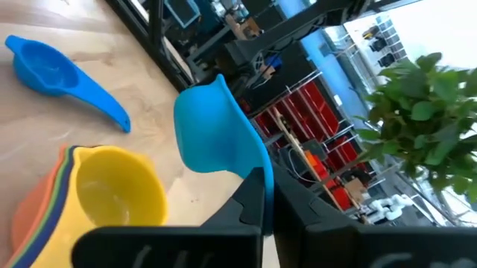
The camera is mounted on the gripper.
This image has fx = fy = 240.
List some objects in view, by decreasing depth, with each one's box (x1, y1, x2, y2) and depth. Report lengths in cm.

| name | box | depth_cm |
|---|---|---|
| cardboard box | [344, 179, 370, 204] | 345.1 |
| green leafy plant | [328, 53, 477, 200] | 32.0 |
| yellow plastic cup | [32, 146, 167, 268] | 17.7 |

